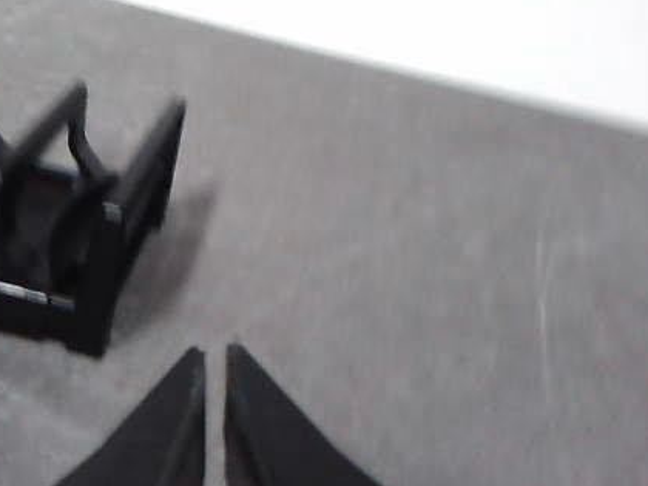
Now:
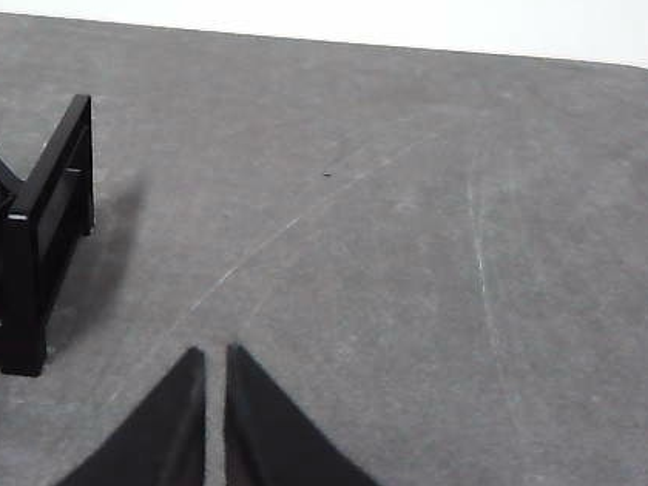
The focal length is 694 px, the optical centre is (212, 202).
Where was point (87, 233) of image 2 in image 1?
[158, 227]
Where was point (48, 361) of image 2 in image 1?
[111, 346]
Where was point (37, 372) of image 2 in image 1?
[100, 354]
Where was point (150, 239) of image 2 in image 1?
[217, 243]
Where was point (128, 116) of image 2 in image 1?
[207, 116]
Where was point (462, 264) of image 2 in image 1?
[524, 319]
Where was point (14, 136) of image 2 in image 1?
[99, 121]
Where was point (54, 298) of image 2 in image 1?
[122, 286]
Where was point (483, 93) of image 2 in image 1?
[564, 146]
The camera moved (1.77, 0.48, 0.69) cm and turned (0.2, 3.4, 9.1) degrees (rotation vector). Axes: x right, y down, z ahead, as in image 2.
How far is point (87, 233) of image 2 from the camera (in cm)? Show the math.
Match in image 1: (158, 227)
Lens distortion: small
With the camera's turn undone = (158, 227) rotated by (-0.2, -3.4, -9.1) degrees = (121, 241)
Parallax in x = 121 - 87 = 34 px
Pixels from centre = 121 - 212 = -91 px
Depth = (focal length · move right - pixels from centre · move ahead) / parallax = (694 · 1.77 - (-91) · 0.69) / 34 = (1228.38 - (-62.79)) / 34 = 1291.17 / 34 = 38.0 cm
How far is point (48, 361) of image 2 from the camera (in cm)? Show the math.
Match in image 1: (111, 346)
Lens distortion: small
With the camera's turn undone = (111, 346) rotated by (-0.2, -3.4, -9.1) degrees = (93, 367)
Parallax in x = 93 - 48 = 45 px
Pixels from centre = 93 - 212 = -119 px
Depth = (focal length · move right - pixels from centre · move ahead) / parallax = (694 · 1.77 - (-119) · 0.69) / 45 = (1228.38 - (-82.11)) / 45 = 1310.49 / 45 = 29.1 cm
